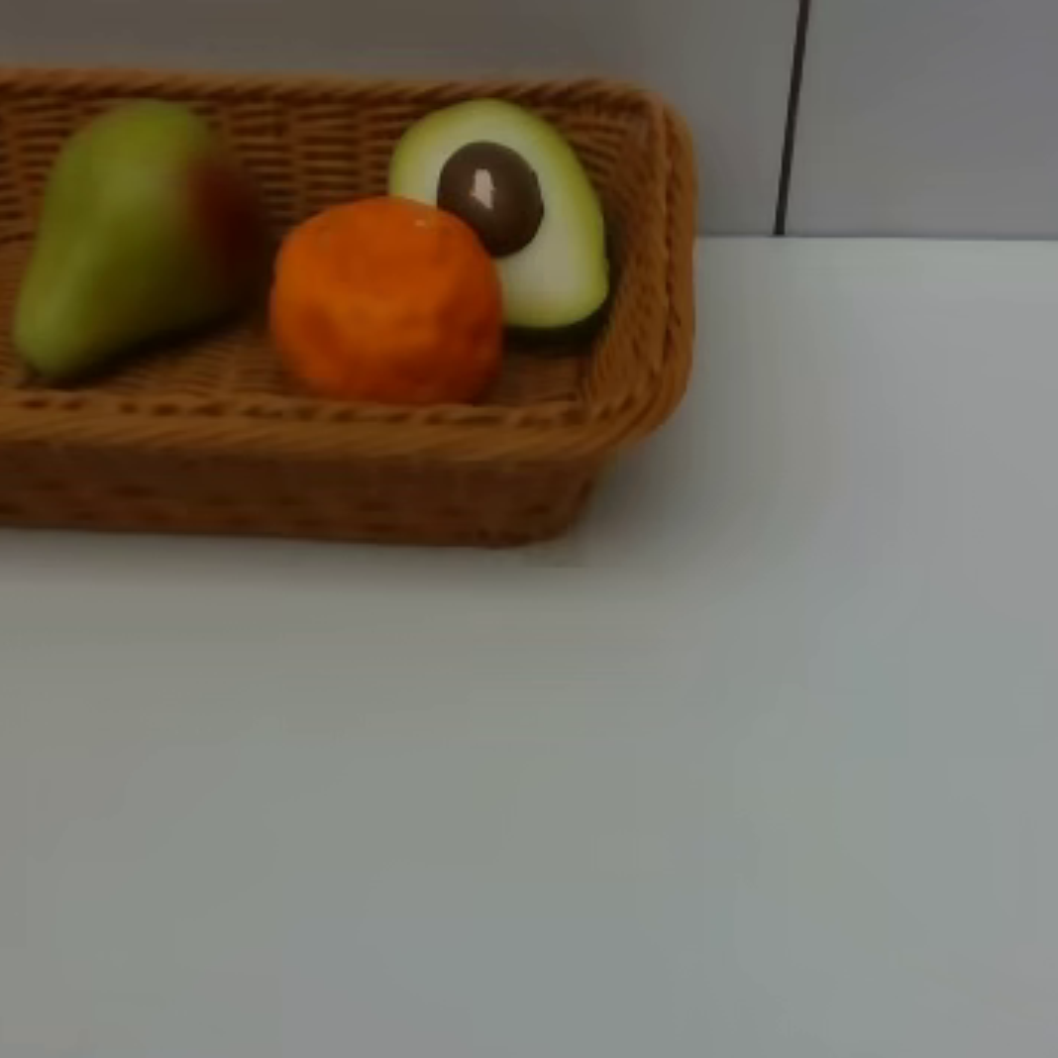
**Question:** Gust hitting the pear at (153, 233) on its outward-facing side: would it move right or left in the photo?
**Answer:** right

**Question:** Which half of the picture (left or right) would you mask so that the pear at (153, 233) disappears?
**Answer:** left

